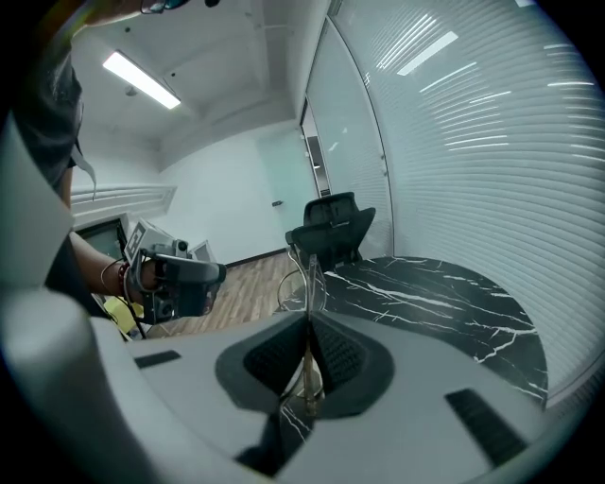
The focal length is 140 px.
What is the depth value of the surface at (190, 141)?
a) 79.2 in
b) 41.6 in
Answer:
a
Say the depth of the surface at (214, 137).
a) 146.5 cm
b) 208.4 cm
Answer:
b
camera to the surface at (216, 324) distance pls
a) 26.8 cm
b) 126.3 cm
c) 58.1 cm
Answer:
b
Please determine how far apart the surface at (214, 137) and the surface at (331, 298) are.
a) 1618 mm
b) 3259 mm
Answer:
b
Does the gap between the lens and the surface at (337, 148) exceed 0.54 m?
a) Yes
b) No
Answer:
a
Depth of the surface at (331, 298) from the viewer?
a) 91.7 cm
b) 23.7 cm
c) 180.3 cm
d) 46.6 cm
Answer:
d
